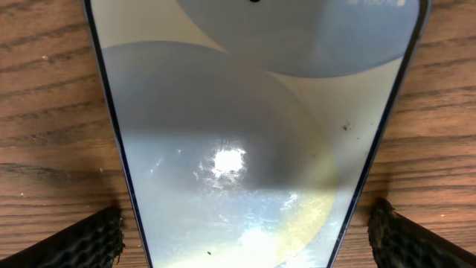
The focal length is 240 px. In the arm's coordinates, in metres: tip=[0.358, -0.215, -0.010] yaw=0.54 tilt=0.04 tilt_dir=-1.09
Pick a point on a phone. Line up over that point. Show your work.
Phone: at (251, 84)
Spot straight below the gripper: (236, 220)
Gap right in the image ≈ 0.004 m
Gap up in the image ≈ 0.056 m
Image right, in the arm's axes = (cos(yaw), sin(yaw)) = (cos(0.54), sin(0.54)) = (0.858, 0.514)
Image up, in the arm's axes = (-sin(yaw), cos(yaw)) = (-0.514, 0.858)
Move = gap right × image right + gap up × image up = 0.004 × (0.858, 0.514) + 0.056 × (-0.514, 0.858) = (-0.025, 0.050) m
Target = tip + move = (0.358, -0.215) + (-0.025, 0.050) = (0.333, -0.165) m
Length of the move = √((-0.025)² + 0.050²) = 0.056 m
Lined up before moving (within 0.02 m)? 0.056 ≥ 0.02, so no
